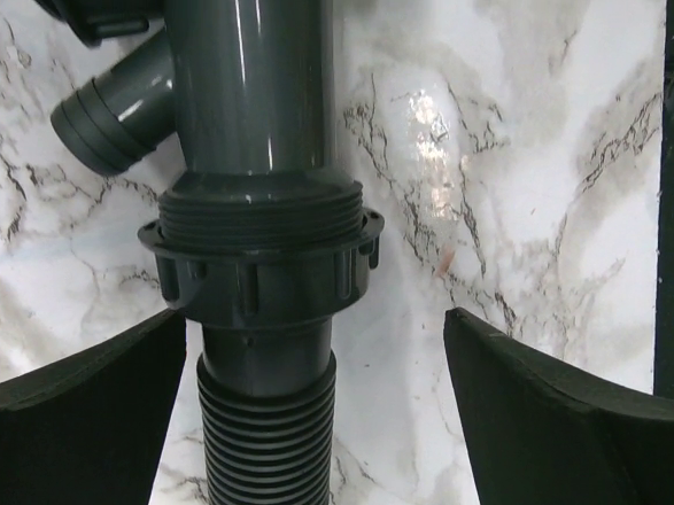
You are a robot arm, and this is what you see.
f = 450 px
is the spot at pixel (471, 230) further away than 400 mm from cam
Nope
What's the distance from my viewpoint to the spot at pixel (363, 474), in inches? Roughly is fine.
~8 in
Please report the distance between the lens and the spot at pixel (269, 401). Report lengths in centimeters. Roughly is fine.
~12 cm
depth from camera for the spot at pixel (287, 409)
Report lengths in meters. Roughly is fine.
~0.12 m
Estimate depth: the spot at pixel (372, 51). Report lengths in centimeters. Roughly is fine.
~15 cm
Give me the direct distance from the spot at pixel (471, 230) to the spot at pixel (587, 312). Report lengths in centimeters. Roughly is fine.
~7 cm
